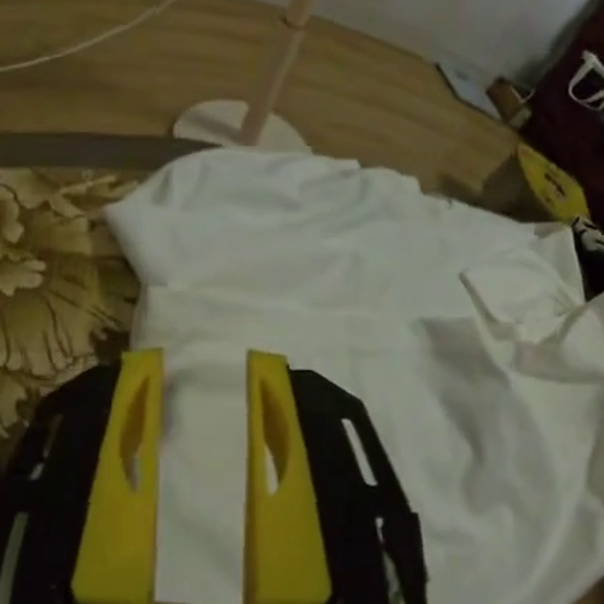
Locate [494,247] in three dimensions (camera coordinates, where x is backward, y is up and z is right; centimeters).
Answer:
(-45.2, 7.1, 23.0)

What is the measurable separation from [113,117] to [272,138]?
1.493 ft

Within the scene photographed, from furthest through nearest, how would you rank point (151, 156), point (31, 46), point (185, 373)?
point (31, 46) → point (151, 156) → point (185, 373)

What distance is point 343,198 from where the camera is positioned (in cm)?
35.9

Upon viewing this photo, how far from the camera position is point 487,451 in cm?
32.4

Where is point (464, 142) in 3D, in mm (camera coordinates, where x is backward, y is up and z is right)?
(-1713, 735, 759)

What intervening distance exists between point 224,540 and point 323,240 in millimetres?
239

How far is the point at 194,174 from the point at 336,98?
134.5 cm

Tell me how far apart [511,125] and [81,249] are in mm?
2513

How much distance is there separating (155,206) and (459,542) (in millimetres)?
357

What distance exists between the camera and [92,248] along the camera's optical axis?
0.26 metres

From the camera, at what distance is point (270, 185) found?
0.33 meters

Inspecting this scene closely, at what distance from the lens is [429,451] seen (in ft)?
0.97

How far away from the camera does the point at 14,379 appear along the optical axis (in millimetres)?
200

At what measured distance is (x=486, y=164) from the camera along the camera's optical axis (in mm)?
1707

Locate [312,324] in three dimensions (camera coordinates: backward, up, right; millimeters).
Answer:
(-290, -16, 8)

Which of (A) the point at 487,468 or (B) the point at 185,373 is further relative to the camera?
(A) the point at 487,468

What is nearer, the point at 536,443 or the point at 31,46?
the point at 536,443

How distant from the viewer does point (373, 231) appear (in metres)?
0.36

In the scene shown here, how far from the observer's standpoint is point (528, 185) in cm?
108.2

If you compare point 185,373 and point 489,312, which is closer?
point 185,373

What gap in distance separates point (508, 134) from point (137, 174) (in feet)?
7.68

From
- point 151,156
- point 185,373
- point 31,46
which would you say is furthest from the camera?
point 31,46
